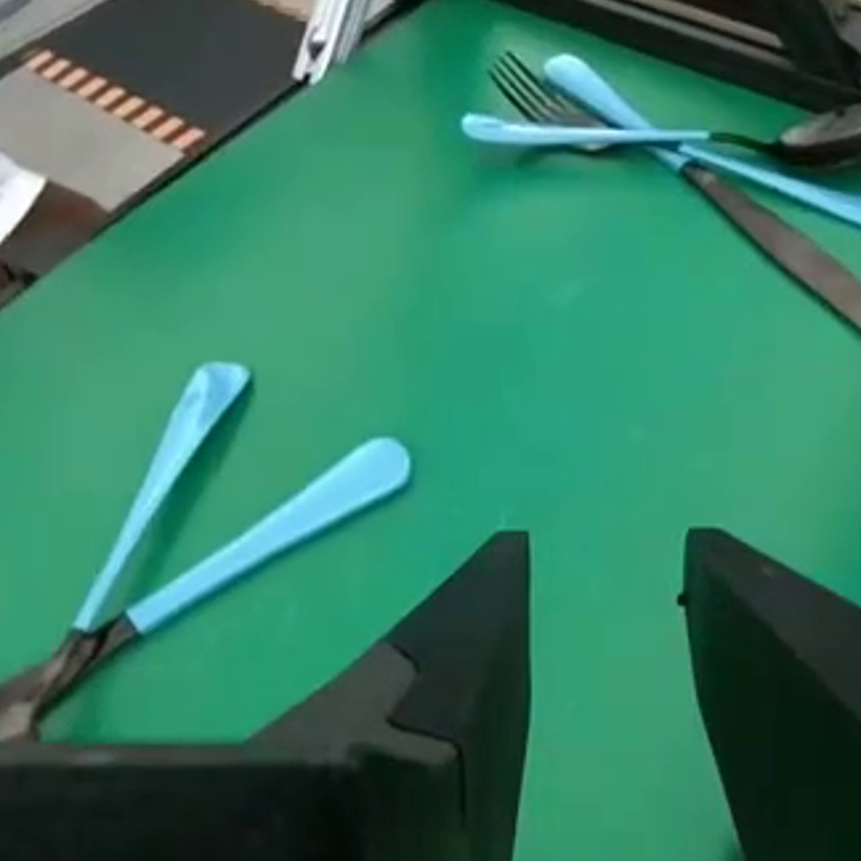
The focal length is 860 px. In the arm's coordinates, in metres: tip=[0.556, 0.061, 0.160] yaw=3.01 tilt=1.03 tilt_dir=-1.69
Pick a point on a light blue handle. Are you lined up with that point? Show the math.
Light blue handle: pixel (368, 477)
Going straight down, the gripper lands at: (578, 843)
Error right in the picture ~ -0.067 m
Error up in the picture ~ 0.111 m
Picture right, in the arm's axes = (cos(yaw), sin(yaw)) = (cos(3.01), sin(3.01)) = (-0.991, 0.131)
Picture up, in the arm's axes = (-sin(yaw), cos(yaw)) = (-0.131, -0.991)
Move = error right * picture right + error up * picture up = -0.067 * (-0.991, 0.131) + 0.111 * (-0.131, -0.991) = (0.052, -0.119) m
New position = tip + move = (0.556, 0.061) + (0.052, -0.119) = (0.608, -0.058) m
Length of the move = sqrt(0.052**2 + (-0.119)**2) = 0.130 m
Lined up (within 0.02 m)? 0.130 >= 0.02, so no
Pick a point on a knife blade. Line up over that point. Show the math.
Knife blade: pixel (787, 245)
Going straight down, the gripper lands at: (578, 843)
Error right in the picture ~ 0.094 m
Error up in the picture ~ 0.221 m
Picture right, in the arm's axes = (cos(yaw), sin(yaw)) = (cos(3.01), sin(3.01)) = (-0.991, 0.131)
Picture up, in the arm's axes = (-sin(yaw), cos(yaw)) = (-0.131, -0.991)
Move = error right * picture right + error up * picture up = 0.094 * (-0.991, 0.131) + 0.221 * (-0.131, -0.991) = (-0.122, -0.207) m
New position = tip + move = (0.556, 0.061) + (-0.122, -0.207) = (0.434, -0.146) m
Length of the move = sqrt((-0.122)**2 + (-0.207)**2) = 0.240 m
Lined up already (within 0.02 m)? 0.240 >= 0.02, so no
